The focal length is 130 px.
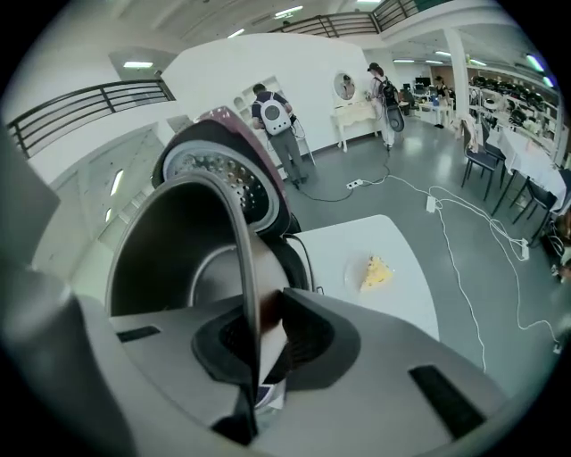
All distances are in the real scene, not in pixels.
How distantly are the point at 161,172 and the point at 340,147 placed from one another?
3.379 metres

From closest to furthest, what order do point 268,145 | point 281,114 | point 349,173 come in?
point 281,114
point 349,173
point 268,145

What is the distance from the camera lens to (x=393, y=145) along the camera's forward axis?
6.427ft

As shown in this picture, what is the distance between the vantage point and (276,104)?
1.407 metres

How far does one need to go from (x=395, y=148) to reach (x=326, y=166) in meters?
1.380

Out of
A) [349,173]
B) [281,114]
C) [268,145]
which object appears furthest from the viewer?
[268,145]

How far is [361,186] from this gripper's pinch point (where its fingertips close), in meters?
1.936

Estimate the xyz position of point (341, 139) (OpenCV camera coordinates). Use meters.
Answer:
(1.310, -1.960, 2.644)

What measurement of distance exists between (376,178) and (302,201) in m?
1.111

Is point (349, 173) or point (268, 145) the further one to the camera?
point (268, 145)

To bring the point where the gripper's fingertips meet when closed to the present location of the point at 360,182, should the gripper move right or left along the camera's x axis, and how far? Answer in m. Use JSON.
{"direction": "right", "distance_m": 1.066}

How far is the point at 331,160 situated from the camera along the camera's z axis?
2469mm

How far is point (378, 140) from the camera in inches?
89.72

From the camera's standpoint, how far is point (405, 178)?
1368 millimetres

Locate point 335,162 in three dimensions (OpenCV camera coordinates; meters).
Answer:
(0.983, -1.184, 2.325)

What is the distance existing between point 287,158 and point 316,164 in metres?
0.800

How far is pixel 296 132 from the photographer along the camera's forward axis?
253.6cm

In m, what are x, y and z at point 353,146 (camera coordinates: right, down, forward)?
(1.512, -1.703, 2.490)

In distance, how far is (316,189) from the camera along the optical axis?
202.3 cm

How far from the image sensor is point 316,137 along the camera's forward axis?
268.4 cm

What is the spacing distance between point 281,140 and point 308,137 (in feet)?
4.104

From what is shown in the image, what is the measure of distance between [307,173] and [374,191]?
1.334 metres

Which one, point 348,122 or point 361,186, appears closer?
point 361,186

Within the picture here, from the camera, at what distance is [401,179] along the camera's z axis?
4.571 feet

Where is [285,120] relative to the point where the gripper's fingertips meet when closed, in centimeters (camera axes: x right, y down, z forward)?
(3.5, -142.9, 141.1)
